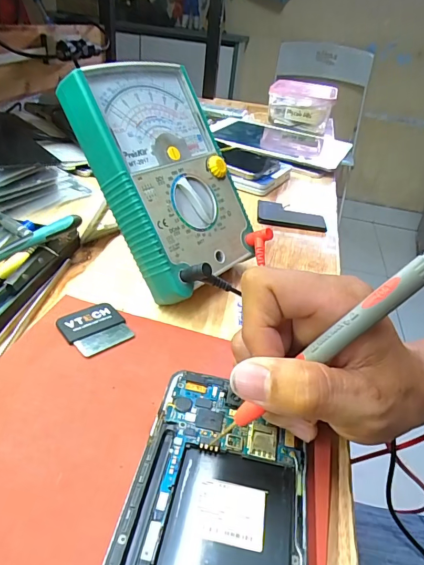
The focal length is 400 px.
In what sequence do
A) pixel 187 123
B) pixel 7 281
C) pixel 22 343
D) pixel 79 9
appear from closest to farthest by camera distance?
pixel 22 343 < pixel 7 281 < pixel 187 123 < pixel 79 9

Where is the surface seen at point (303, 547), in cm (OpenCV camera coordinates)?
(3.8, 10.9, 16.5)

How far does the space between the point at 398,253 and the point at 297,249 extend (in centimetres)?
193.1

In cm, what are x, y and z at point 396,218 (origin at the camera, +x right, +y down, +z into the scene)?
(109.8, -37.8, 239.7)

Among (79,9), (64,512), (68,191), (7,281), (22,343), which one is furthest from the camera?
(79,9)

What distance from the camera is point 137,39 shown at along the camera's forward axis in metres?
1.77

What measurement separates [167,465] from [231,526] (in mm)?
38

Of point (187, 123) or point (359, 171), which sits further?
point (359, 171)

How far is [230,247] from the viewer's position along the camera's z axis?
1.054 feet

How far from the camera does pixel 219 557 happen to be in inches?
6.36

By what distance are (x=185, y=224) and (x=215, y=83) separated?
2.13 metres

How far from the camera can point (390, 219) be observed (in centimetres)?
237.2

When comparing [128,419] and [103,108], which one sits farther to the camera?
[103,108]

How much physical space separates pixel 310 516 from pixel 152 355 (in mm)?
125

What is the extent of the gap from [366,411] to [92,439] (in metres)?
0.13

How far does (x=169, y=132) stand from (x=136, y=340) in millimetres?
158

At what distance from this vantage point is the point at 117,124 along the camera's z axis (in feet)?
0.90

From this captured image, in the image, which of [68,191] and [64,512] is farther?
[68,191]

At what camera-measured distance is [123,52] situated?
1816 mm

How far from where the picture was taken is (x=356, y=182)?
227.4 cm

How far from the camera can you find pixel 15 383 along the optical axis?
22.4 cm

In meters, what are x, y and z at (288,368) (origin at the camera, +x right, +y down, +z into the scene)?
(0.031, 0.035, 0.163)

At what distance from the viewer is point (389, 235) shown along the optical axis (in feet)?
7.47
